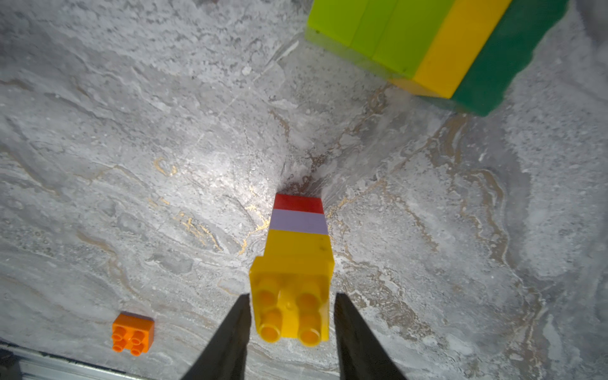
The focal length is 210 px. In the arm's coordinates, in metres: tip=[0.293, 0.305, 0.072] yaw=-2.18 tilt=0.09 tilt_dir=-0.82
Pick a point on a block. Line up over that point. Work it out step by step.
Block: at (427, 42)
Going straight down, the gripper lands at: (296, 307)
Offset right in the picture ≈ 0.052 m
Offset up in the picture ≈ 0.101 m
Picture right, in the arm's axes = (cos(yaw), sin(yaw)) = (cos(-2.18), sin(-2.18)) = (-0.572, -0.820)
Picture up, in the arm's axes = (-sin(yaw), cos(yaw)) = (0.820, -0.572)
Move = offset right × picture right + offset up × picture up = 0.052 × (-0.572, -0.820) + 0.101 × (0.820, -0.572) = (0.053, -0.100) m
Target = tip + move = (0.293, 0.305) + (0.053, -0.100) = (0.346, 0.205) m
Length of the move = √(0.053² + (-0.100)²) = 0.113 m
Lined up before moving (within 0.02 m)? 0.113 ≥ 0.02, so no
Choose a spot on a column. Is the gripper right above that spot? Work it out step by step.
Column: at (298, 237)
Going straight down, the gripper lands at: (296, 307)
Offset right in the picture ≈ 0.002 m
Offset up in the picture ≈ 0.022 m
Picture right, in the arm's axes = (cos(yaw), sin(yaw)) = (cos(-2.18), sin(-2.18)) = (-0.572, -0.820)
Picture up, in the arm's axes = (-sin(yaw), cos(yaw)) = (0.820, -0.572)
Move = offset right × picture right + offset up × picture up = 0.002 × (-0.572, -0.820) + 0.022 × (0.820, -0.572) = (0.017, -0.014) m
Target = tip + move = (0.293, 0.305) + (0.017, -0.014) = (0.310, 0.291) m
Length of the move = √(0.017² + (-0.014)²) = 0.022 m
Lined up (within 0.02 m)? 0.022 ≥ 0.02, so no
